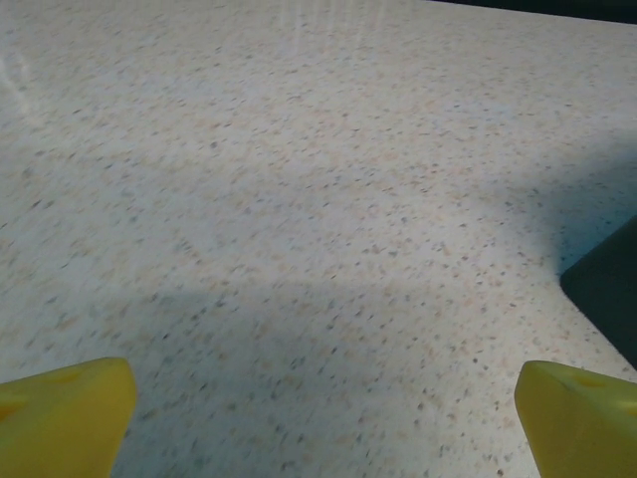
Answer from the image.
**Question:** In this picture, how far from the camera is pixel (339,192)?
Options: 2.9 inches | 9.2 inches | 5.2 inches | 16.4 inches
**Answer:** 9.2 inches

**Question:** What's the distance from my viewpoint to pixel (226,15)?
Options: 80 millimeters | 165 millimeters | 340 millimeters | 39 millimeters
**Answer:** 340 millimeters

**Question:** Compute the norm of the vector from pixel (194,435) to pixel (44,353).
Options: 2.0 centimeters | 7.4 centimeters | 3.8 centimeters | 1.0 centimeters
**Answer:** 7.4 centimeters

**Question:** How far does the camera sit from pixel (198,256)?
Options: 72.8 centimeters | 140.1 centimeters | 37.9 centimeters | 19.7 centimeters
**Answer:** 19.7 centimeters

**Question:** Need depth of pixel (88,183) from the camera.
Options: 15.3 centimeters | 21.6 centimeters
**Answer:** 21.6 centimeters

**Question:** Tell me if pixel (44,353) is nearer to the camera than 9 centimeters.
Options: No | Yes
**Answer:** No

